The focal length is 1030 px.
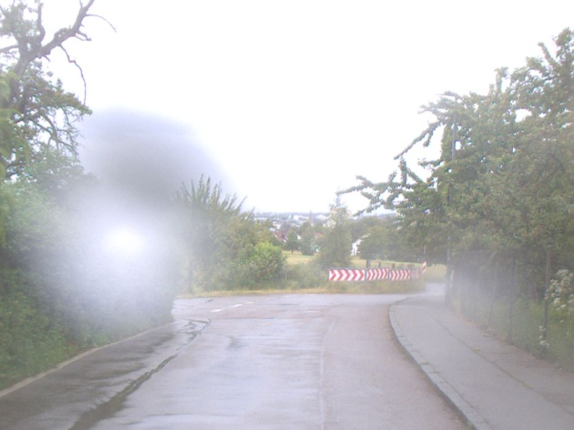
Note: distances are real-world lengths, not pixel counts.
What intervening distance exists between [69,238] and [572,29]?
280 inches

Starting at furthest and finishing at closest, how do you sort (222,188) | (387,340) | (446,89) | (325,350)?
(222,188), (446,89), (387,340), (325,350)

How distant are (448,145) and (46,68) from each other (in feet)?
50.8

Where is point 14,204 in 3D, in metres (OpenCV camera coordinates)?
(-2.68, -0.10, 10.08)

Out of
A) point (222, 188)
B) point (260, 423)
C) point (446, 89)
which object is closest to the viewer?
point (260, 423)

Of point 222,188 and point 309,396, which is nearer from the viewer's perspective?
point 309,396

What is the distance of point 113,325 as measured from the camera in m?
17.4

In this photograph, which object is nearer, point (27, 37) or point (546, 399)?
point (546, 399)

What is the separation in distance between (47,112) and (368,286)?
34.1 meters

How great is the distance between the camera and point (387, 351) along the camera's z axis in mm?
16552

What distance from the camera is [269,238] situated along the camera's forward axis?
203ft

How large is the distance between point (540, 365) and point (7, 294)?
6921 mm

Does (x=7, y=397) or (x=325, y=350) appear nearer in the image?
(x=7, y=397)

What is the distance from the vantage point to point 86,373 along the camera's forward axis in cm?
1230

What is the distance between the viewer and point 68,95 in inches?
795

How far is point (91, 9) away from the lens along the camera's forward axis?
19644 mm

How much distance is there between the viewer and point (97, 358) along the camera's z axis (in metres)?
13.9

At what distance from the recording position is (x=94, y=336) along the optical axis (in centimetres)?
1606

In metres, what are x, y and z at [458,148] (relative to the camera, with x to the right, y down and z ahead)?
(5.49, -2.02, 33.24)

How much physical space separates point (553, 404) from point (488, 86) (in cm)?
2573

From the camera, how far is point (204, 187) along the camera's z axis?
69.5 metres

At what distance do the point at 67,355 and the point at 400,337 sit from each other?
6686 millimetres

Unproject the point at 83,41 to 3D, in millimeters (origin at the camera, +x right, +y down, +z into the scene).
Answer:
(-3897, -3180, 19719)
